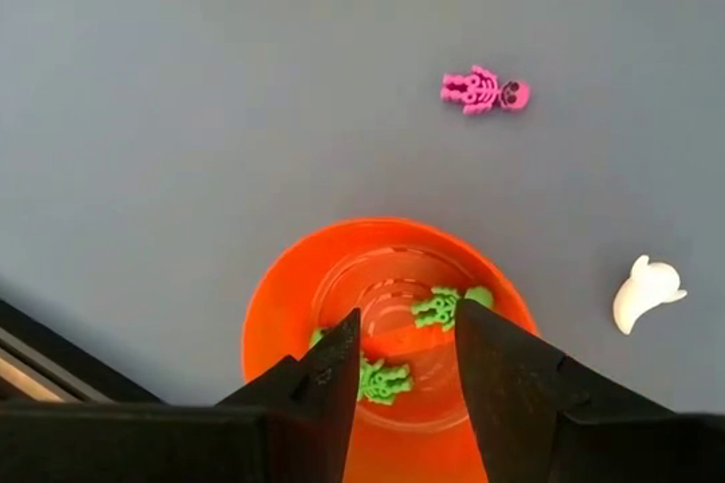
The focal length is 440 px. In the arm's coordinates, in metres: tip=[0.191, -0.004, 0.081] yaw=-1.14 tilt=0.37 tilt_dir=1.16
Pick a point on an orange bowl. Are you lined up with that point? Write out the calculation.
Orange bowl: at (369, 263)
Where the gripper would land: (429, 274)
Offset right in the picture ≈ -0.027 m
Offset up in the picture ≈ 0.004 m
Picture right, in the arm's axes = (cos(yaw), sin(yaw)) = (cos(-1.14), sin(-1.14)) = (0.418, -0.909)
Picture up, in the arm's axes = (-sin(yaw), cos(yaw)) = (0.909, 0.418)
Move = offset right * picture right + offset up * picture up = -0.027 * (0.418, -0.909) + 0.004 * (0.909, 0.418) = (-0.008, 0.026) m
Target = tip + move = (0.191, -0.004) + (-0.008, 0.026) = (0.183, 0.022) m
Distance to move = sqrt((-0.008)^2 + 0.026^2) = 0.027 m
Lined up (within 0.02 m)? 0.027 >= 0.02, so no
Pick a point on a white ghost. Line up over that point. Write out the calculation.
White ghost: at (650, 289)
Where the gripper would land: (429, 274)
Offset right in the picture ≈ 0.086 m
Offset up in the picture ≈ -0.002 m
Picture right, in the arm's axes = (cos(yaw), sin(yaw)) = (cos(-1.14), sin(-1.14)) = (0.418, -0.909)
Picture up, in the arm's axes = (-sin(yaw), cos(yaw)) = (0.909, 0.418)
Move = offset right * picture right + offset up * picture up = 0.086 * (0.418, -0.909) + (-0.002) * (0.909, 0.418) = (0.034, -0.079) m
Target = tip + move = (0.191, -0.004) + (0.034, -0.079) = (0.225, -0.083) m
Distance to move = sqrt(0.034^2 + (-0.079)^2) = 0.086 m
Already lined up (within 0.02 m)? 0.086 >= 0.02, so no
